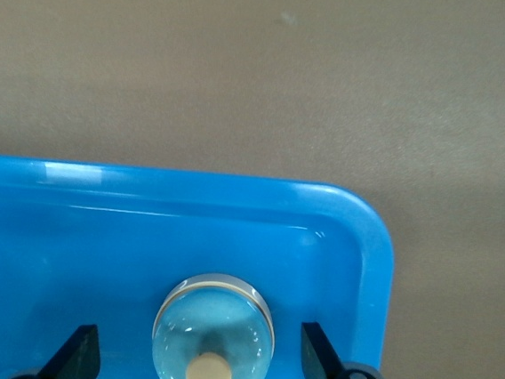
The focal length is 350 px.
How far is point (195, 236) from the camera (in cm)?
18.3
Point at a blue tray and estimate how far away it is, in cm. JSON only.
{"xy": [202, 180], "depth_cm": 15.0}
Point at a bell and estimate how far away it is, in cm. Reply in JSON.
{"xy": [212, 342], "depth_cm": 15.3}
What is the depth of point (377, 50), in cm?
17.1
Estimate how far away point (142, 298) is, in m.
0.188
